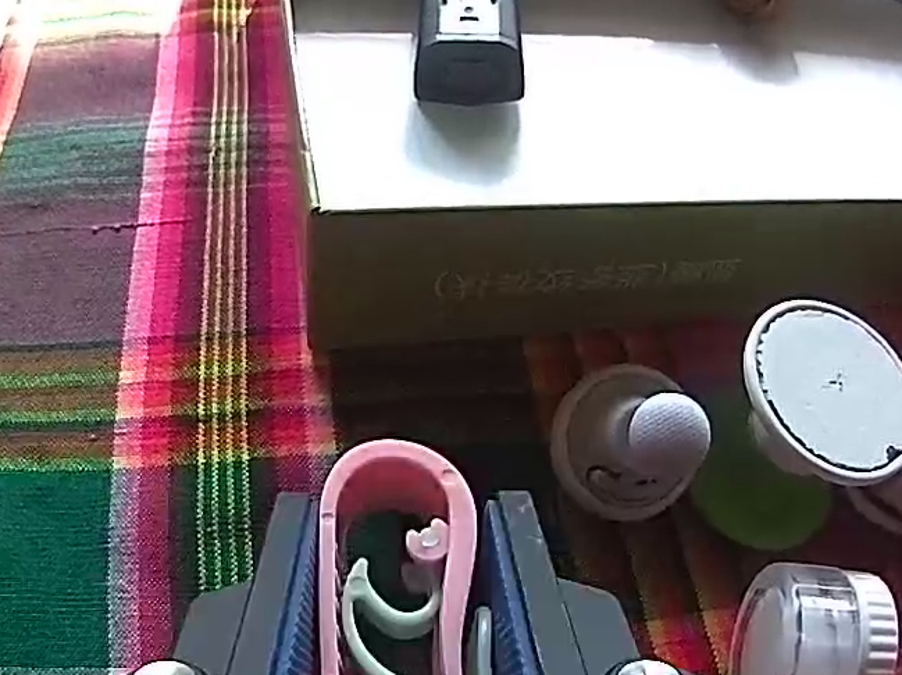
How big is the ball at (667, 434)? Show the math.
True size ≈ 1.3 cm
Edges: (656, 475), (679, 394)
Size in the image = √((679 - 656)² + (475 - 394)²) = 84 px
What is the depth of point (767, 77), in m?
0.233
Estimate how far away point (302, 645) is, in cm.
9.0
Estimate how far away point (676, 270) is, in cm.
15.7
